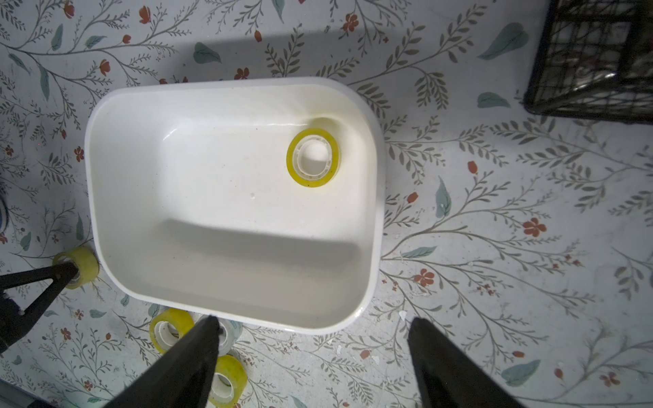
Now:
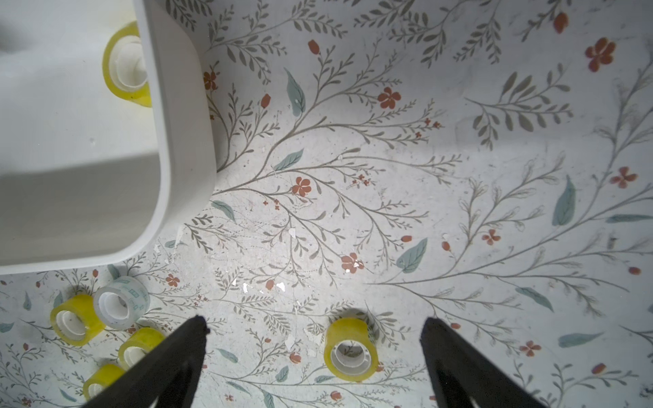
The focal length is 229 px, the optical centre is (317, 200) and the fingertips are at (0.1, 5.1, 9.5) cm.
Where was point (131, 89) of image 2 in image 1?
[308, 178]
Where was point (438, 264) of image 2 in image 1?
[545, 387]
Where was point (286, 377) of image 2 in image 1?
out of view
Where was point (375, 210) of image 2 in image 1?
[493, 320]
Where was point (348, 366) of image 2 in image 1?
out of view
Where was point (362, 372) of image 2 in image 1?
out of view
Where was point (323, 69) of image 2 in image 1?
[476, 187]
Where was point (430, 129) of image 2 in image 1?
[569, 264]
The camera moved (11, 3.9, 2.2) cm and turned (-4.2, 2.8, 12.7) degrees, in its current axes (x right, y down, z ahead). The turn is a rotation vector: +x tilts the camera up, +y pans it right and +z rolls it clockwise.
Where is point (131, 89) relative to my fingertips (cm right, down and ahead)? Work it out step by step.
Same point in image 1: (308, 178)
Lens distortion: small
With the camera's turn undone = (308, 178) rotated by (4.2, -2.8, -12.7) degrees = (290, 165)
Disparity in x = 290 − 131 = 159 px
Pixels from centre = 290 − 317 = -27 px
Depth = (focal length × move right − pixels from centre × move ahead) ÷ disparity = (229 × 11 − (-27) × 2.2) ÷ 159 = (2519 − (-59.4)) ÷ 159 = 2578.4 ÷ 159 = 16.2 cm
Right of the camera ≈ -13.2 cm
Down from the camera ≈ -7.3 cm
Offset = (right, down, depth) − fingertips = (-13.2, -7.3, 16.2) − (0.1, 5.1, 9.5) = (-13.3, -12.4, 6.7) cm
Is that point where the fingertips would close? no
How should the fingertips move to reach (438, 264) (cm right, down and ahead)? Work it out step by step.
Same point in image 1: (545, 387)
Lens distortion: small
With the camera's turn undone = (545, 387) rotated by (4.2, -2.8, -12.7) degrees = (544, 306)
Disparity in x = 544 − 438 = 106 px
Pixels from centre = 544 − 317 = 227 px
Depth = (focal length × move right − pixels from centre × move ahead) ÷ disparity = (229 × 11 − 227 × 2.2) ÷ 106 = (2519 − 499.4) ÷ 106 = 2019.6 ÷ 106 = 19.1 cm
Right of the camera ≈ 10.1 cm
Down from the camera ≈ 5.0 cm
Offset = (right, down, depth) − fingertips = (10.1, 5.0, 19.1) − (0.1, 5.1, 9.5) = (10.0, -0.1, 9.6) cm
Is that point where the fingertips would close? no
